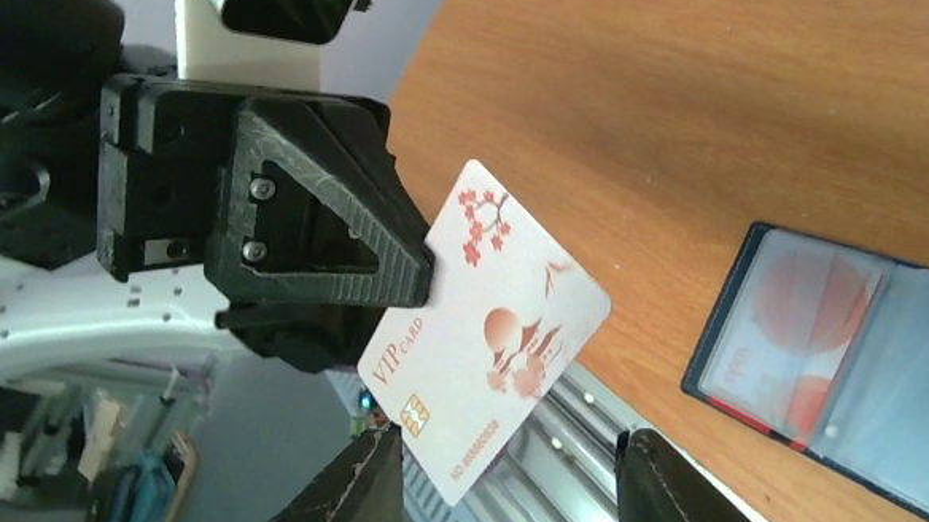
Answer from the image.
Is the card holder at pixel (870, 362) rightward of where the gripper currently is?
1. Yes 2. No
1.
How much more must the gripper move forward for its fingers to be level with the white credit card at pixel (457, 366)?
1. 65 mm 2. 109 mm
1.
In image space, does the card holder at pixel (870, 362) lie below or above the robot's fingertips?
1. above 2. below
1.
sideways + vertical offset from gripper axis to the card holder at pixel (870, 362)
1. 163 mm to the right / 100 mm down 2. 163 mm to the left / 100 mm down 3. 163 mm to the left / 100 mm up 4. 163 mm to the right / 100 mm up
1.
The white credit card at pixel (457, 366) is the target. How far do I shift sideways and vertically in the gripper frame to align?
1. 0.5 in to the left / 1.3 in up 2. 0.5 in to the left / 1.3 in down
2.
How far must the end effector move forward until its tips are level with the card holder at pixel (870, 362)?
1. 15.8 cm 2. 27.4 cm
1.
